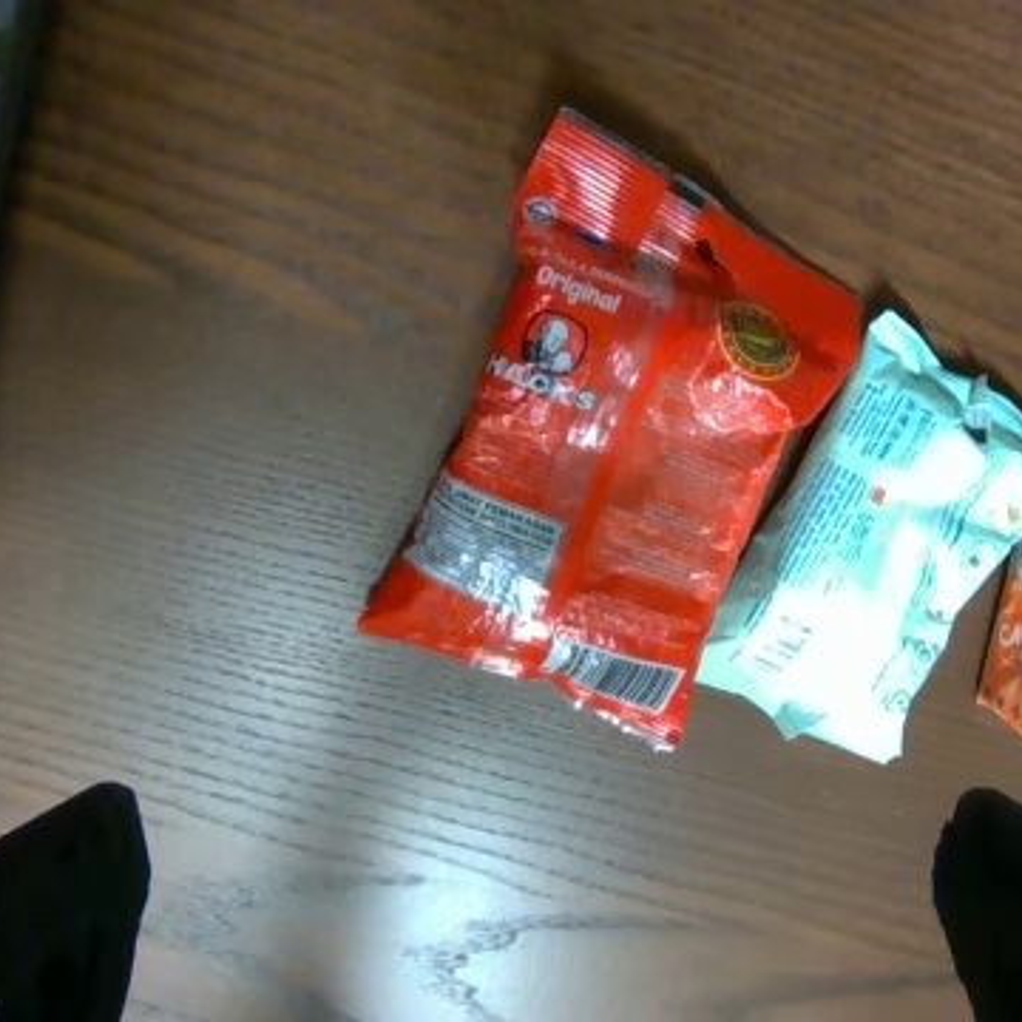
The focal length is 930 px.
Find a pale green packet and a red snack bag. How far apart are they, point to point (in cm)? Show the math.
Pale green packet: pixel (929, 484), depth ≈ 28.4 cm
Red snack bag: pixel (677, 344), depth ≈ 26.0 cm
Gap in the image plane ≈ 9.0 cm
Depth gap = 28.4 - 26.0 = 2.4 cm
Distance = √(gap in the image plane² + depth gap²) = √(9.0² + 2.4²) = 9.3 cm
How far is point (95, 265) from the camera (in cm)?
27.6
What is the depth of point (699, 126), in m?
0.280
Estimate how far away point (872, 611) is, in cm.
28.9
